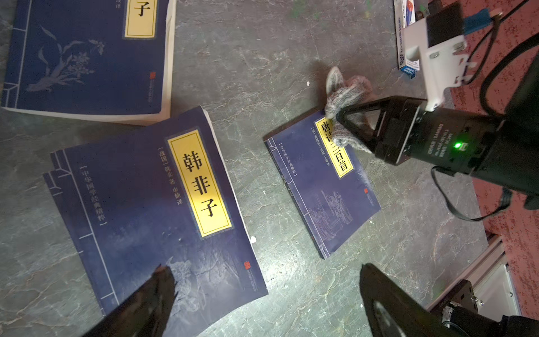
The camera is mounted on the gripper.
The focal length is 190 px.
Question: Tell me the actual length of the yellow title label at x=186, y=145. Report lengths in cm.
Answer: 8.9 centimetres

